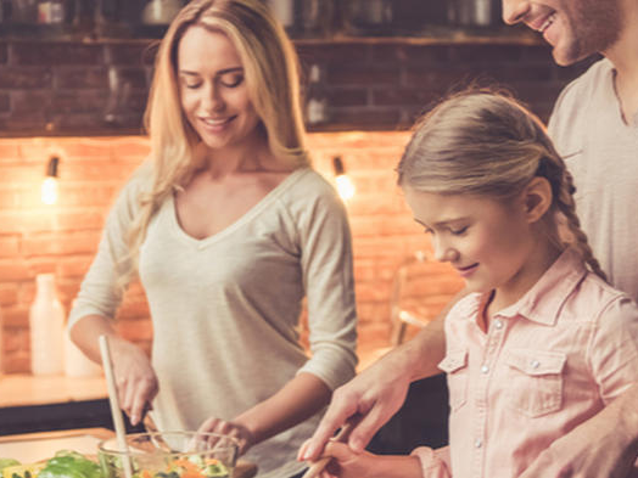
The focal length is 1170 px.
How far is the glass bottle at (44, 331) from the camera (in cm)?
395.5
